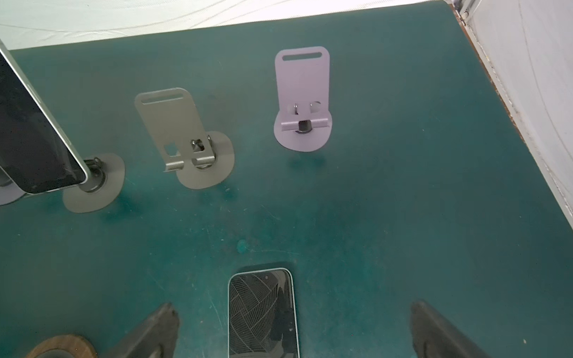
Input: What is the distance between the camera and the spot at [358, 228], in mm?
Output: 284 millimetres
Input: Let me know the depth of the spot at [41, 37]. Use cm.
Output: 46.0 centimetres
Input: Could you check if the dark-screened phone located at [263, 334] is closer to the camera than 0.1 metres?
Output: no
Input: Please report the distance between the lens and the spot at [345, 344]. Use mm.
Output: 240 millimetres
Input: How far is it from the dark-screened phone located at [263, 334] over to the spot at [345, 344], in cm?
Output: 8.3 centimetres
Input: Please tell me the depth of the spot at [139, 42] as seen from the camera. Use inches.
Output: 17.4 inches
